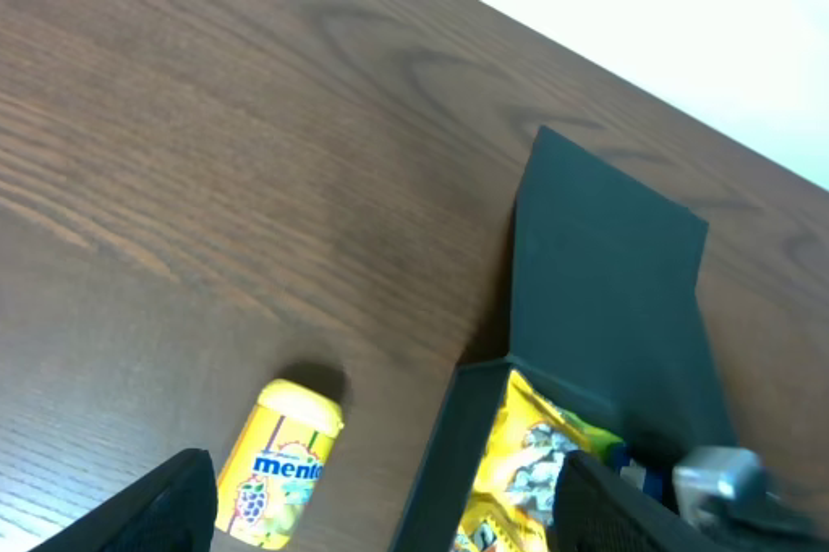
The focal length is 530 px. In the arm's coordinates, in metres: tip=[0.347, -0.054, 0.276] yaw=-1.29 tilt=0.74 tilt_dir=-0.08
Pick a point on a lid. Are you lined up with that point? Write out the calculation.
Lid: pixel (300, 403)
Spot straight below the gripper: (260, 433)
Offset right in the image ≈ 0.023 m
Offset up in the image ≈ 0.017 m
Image right, in the arm's axes = (cos(yaw), sin(yaw)) = (cos(-1.29), sin(-1.29)) = (0.277, -0.961)
Image up, in the arm's axes = (-sin(yaw), cos(yaw)) = (0.961, 0.277)
Move = offset right · image right + offset up · image up = 0.023 · (0.277, -0.961) + 0.017 · (0.961, 0.277) = (0.023, -0.017) m
Goal = tip + move = (0.347, -0.054) + (0.023, -0.017) = (0.370, -0.071) m
Length of the move = √(0.023² + (-0.017)²) = 0.029 m
Lined up (within 0.02 m)? 0.029 ≥ 0.02, so no
